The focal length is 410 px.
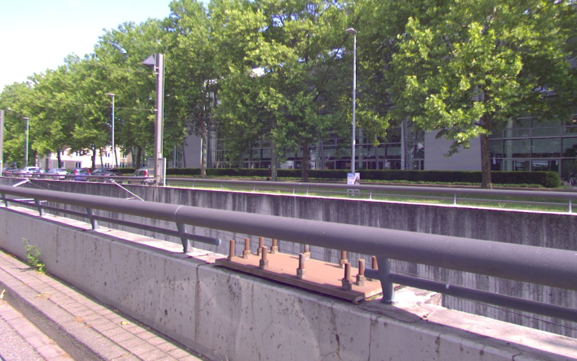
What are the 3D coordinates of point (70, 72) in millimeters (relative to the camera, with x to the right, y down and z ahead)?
(-32107, -15607, 61674)

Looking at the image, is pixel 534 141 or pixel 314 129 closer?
pixel 314 129

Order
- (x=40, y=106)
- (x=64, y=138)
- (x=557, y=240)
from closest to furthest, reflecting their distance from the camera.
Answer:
1. (x=557, y=240)
2. (x=64, y=138)
3. (x=40, y=106)

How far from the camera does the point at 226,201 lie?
15.6 m

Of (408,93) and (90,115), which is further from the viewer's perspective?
(90,115)

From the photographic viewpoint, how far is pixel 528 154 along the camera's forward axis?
4497cm

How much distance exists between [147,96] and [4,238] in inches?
1680

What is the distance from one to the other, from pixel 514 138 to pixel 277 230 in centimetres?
3534

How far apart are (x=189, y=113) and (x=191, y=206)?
98.3 ft

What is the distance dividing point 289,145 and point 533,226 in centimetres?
1929

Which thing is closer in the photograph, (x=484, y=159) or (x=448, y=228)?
(x=448, y=228)

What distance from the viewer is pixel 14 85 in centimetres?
8126

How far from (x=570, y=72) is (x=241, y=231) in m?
16.8

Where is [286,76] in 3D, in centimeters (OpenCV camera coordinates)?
(-10, -705, 2818)

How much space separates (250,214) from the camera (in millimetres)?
14576

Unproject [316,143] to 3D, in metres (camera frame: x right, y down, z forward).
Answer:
(1.86, -2.36, 26.43)

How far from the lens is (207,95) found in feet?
129

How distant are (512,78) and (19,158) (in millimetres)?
75443

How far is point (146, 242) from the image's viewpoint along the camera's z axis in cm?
1995

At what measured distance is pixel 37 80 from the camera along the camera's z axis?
7088 centimetres

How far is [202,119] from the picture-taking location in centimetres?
4268

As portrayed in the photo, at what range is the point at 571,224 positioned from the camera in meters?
7.80

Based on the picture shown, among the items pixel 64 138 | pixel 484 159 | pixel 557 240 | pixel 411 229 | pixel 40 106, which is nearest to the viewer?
pixel 557 240
